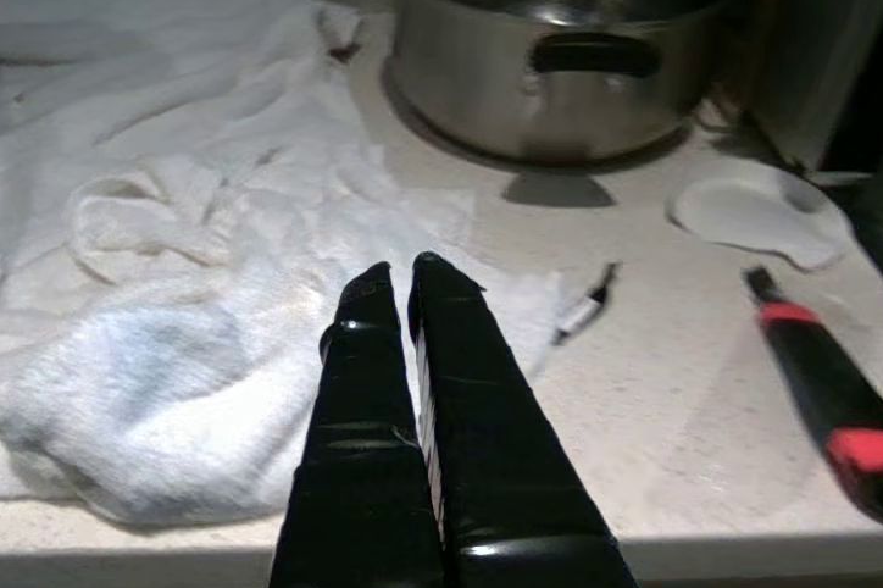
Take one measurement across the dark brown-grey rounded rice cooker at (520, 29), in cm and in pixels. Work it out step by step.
True span ≈ 21.4 cm
Edges: (395, 27), (719, 33)
Apparent span = √((719 − 395)² + (33 − 27)²) = 324 px
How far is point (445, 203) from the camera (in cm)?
52.7
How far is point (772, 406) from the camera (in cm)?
41.1
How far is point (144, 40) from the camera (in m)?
0.663
